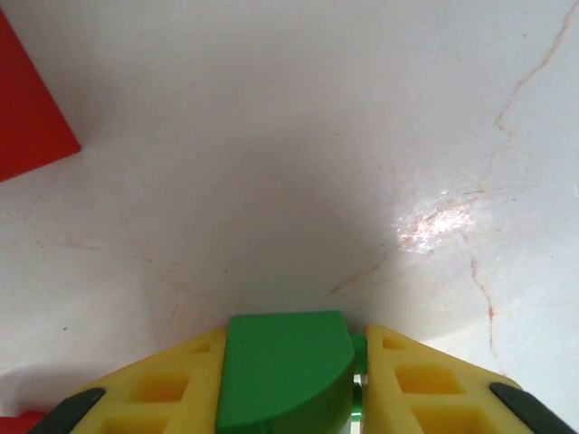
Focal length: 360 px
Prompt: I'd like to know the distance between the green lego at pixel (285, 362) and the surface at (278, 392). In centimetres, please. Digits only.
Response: 0.8

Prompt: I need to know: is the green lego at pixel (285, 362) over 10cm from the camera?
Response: no

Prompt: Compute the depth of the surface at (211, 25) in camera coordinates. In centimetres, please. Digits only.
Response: 6.7

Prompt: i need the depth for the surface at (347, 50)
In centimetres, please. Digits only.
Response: 7.0

